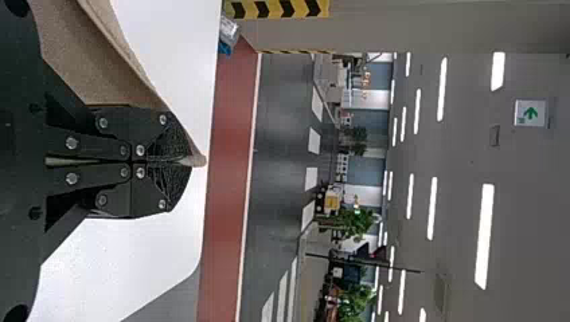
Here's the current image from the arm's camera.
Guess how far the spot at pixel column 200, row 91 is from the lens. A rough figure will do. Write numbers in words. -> Fifty centimetres.
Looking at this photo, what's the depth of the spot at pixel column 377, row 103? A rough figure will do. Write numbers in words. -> One thousand three hundred four centimetres.
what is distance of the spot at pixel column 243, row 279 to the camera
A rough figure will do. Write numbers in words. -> Three hundred twenty-five centimetres.
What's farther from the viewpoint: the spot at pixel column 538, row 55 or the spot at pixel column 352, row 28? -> The spot at pixel column 538, row 55.
